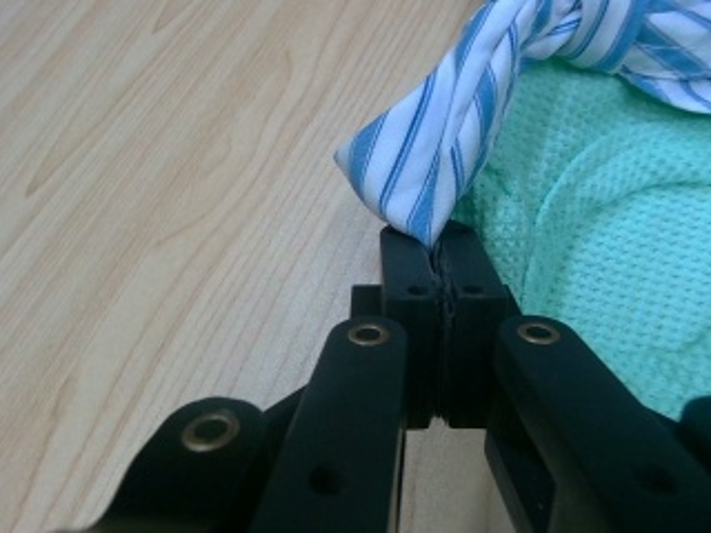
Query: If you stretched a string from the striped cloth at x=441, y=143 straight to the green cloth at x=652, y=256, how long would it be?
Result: Approx. 4.9 centimetres
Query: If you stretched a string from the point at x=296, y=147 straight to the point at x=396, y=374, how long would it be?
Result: Approx. 9.8 centimetres
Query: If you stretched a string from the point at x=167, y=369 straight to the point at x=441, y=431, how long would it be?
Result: Approx. 7.3 centimetres
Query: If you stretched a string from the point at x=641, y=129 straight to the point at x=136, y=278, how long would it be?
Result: Approx. 13.7 centimetres
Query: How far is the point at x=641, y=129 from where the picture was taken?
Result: Approx. 10.2 centimetres
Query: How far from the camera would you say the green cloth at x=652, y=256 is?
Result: Approx. 9.2 centimetres
